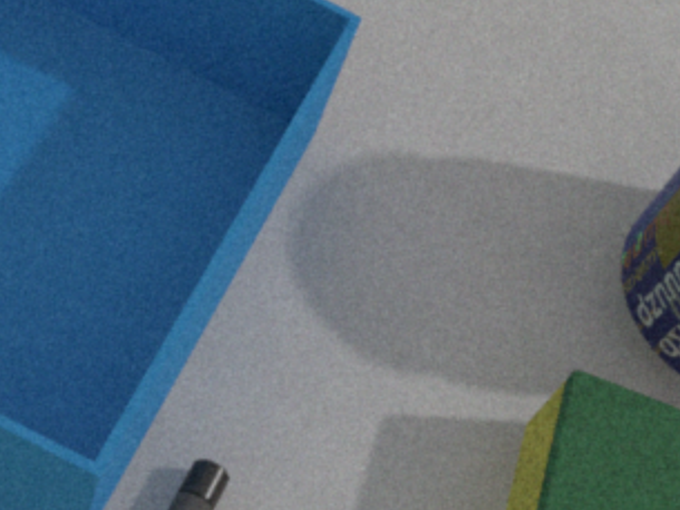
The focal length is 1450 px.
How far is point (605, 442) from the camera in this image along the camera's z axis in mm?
421

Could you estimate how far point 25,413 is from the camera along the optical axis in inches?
16.53

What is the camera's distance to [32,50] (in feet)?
1.59

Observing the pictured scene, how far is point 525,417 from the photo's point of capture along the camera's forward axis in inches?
18.30

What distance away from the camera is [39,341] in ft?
1.42

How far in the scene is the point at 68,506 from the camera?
1.235ft
